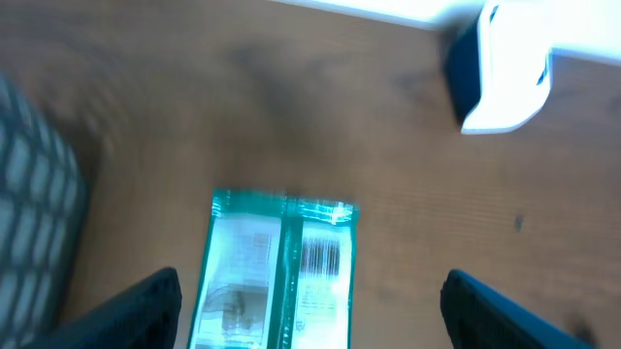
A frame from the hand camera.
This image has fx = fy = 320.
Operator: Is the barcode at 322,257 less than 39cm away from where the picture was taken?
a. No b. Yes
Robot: b.
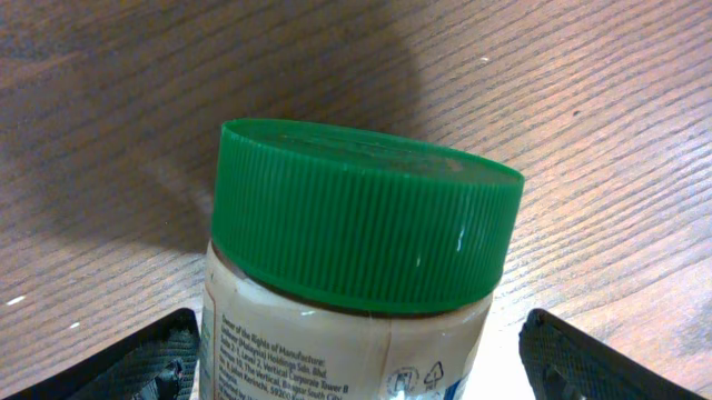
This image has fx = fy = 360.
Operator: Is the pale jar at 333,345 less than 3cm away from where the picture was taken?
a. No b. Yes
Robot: a.
